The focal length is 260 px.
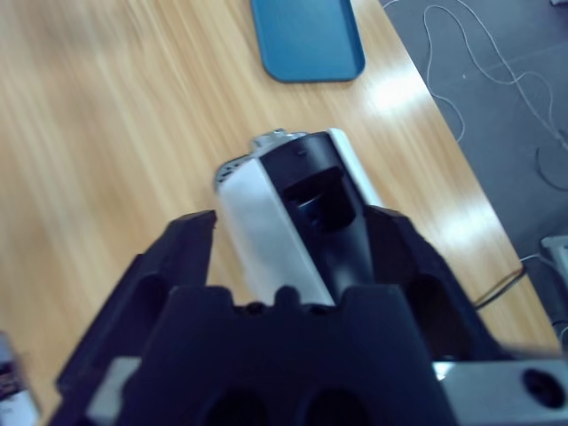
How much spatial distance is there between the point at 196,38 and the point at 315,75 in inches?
7.23

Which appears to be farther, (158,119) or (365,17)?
(365,17)

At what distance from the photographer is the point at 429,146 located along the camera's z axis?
441 mm

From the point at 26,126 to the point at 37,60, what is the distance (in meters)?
0.10

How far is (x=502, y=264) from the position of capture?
43.4cm

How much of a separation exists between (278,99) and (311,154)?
0.928 feet

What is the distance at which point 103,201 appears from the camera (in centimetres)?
32.6

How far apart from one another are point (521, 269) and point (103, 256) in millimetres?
629

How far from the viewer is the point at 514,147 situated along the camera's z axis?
1506 mm

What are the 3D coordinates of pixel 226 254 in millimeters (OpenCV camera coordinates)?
(-84, 39, 347)

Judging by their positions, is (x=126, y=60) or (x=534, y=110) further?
(x=534, y=110)

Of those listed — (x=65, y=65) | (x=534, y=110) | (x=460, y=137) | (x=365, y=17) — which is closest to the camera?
(x=65, y=65)

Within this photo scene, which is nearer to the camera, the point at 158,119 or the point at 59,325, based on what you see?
the point at 59,325

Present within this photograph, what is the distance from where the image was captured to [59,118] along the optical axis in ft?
1.08

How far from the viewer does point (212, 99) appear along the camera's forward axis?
375 millimetres

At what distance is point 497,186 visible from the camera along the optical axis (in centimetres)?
143.2

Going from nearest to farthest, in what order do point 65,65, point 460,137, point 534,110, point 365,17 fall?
1. point 65,65
2. point 365,17
3. point 460,137
4. point 534,110

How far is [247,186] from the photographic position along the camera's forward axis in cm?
15.4

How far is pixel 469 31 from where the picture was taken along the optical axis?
62.85 inches

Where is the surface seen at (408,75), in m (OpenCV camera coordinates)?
(0.204, -0.258, 0.455)

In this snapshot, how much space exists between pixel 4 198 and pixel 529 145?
86.21 inches

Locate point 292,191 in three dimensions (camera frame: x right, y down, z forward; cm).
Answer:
(0.1, -1.9, 15.3)

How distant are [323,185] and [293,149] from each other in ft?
0.10
